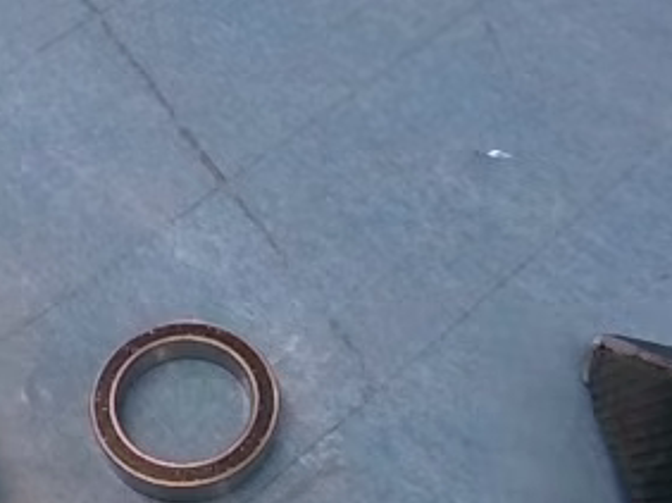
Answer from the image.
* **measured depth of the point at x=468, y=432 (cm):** 10.8
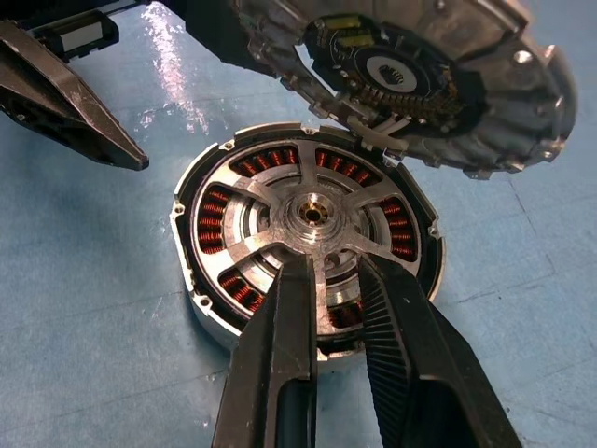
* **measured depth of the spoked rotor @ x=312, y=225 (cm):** 12.2
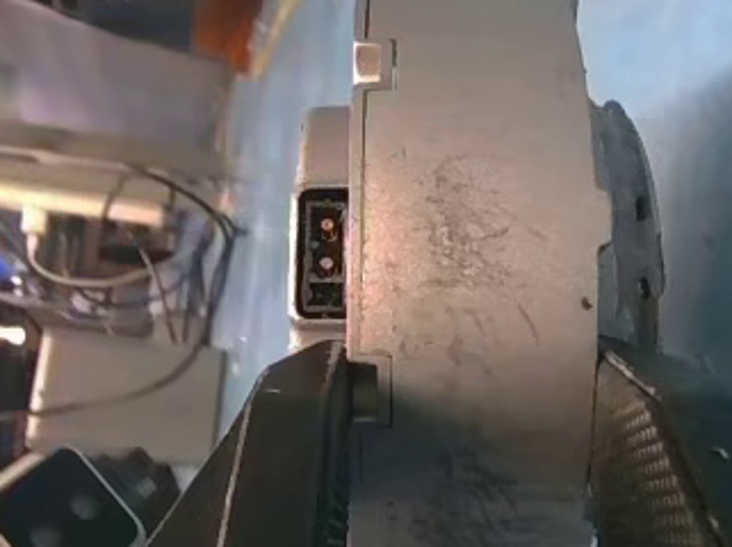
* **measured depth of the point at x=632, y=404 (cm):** 7.9
